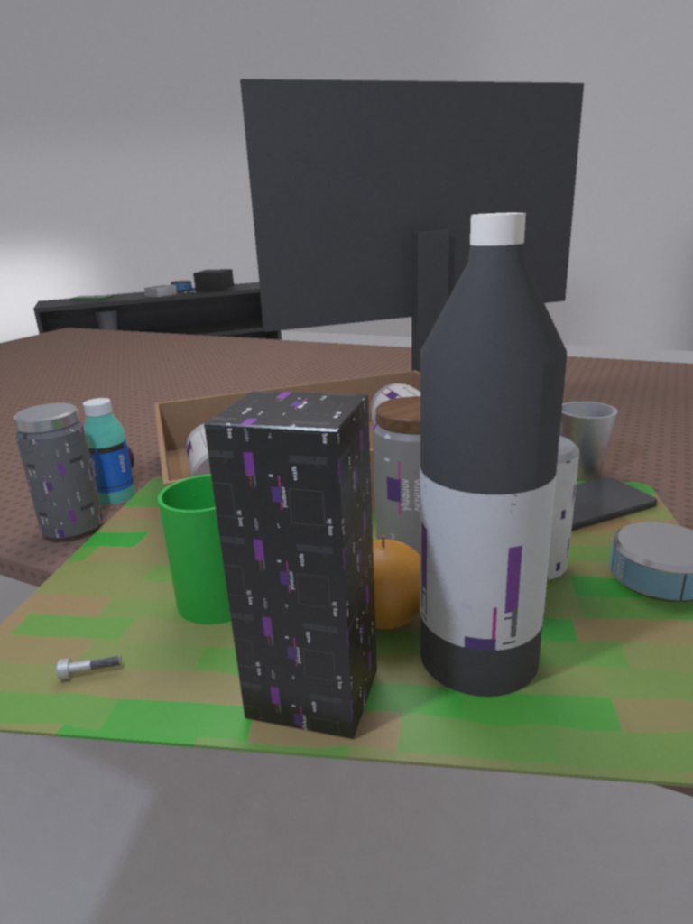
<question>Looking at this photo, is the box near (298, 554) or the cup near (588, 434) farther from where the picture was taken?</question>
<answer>cup</answer>
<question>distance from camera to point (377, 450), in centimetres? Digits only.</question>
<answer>58.4</answer>
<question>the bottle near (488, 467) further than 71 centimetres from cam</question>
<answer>No</answer>
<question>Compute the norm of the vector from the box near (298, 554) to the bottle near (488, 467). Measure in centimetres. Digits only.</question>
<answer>12.3</answer>
